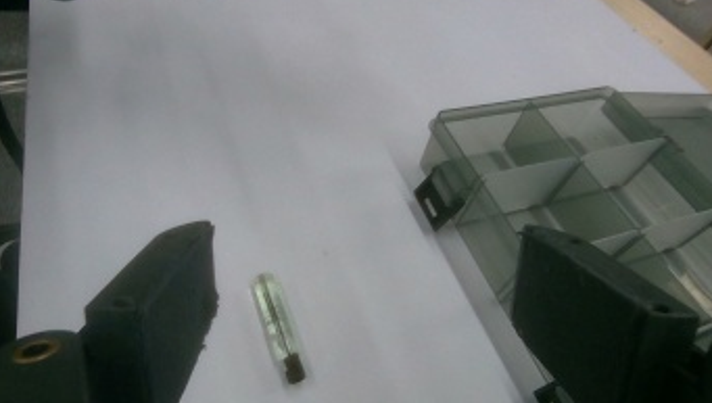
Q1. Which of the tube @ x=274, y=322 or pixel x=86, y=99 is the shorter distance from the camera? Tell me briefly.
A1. Going with the tube @ x=274, y=322.

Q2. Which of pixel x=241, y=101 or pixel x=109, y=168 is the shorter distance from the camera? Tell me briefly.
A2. Going with pixel x=109, y=168.

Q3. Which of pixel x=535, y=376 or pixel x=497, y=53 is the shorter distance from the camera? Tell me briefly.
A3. Going with pixel x=535, y=376.

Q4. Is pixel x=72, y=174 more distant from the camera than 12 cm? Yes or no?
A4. Yes

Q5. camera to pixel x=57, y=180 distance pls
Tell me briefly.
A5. Its depth is about 22.9 cm.

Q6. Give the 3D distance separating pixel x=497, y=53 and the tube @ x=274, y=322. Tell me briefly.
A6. I'd say 28.8 cm.

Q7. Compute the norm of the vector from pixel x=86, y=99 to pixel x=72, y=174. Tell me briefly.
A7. approx 6.0 cm

